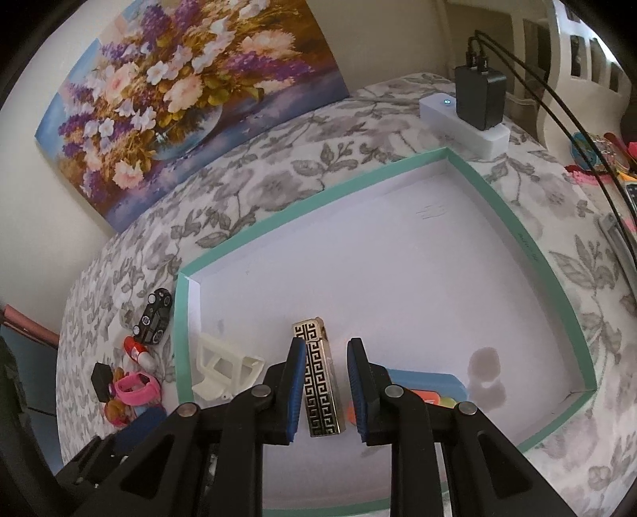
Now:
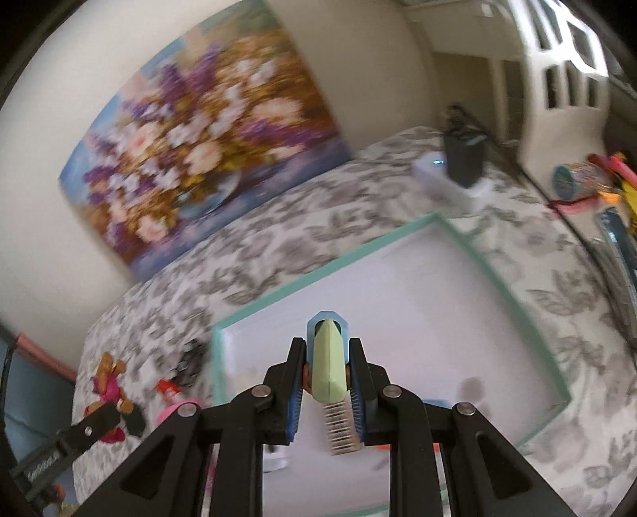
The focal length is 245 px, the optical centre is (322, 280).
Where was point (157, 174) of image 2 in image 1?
[133, 115]
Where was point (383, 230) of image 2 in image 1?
[383, 164]
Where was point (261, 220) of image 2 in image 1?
[243, 157]
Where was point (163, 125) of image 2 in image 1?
[141, 64]
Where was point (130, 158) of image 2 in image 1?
[106, 101]
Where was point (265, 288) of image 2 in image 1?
[240, 228]
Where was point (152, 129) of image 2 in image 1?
[130, 69]
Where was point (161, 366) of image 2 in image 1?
[128, 322]
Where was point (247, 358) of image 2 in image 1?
[215, 310]
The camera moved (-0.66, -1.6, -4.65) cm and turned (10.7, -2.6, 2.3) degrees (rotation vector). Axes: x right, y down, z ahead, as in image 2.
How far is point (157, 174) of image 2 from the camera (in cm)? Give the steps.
In image 1: (133, 115)
Lens distortion: too large to triangulate
Estimated depth ≈ 36.9 cm
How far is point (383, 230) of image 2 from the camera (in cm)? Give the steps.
In image 1: (383, 164)
Lens distortion: too large to triangulate
Estimated depth ≈ 29.5 cm
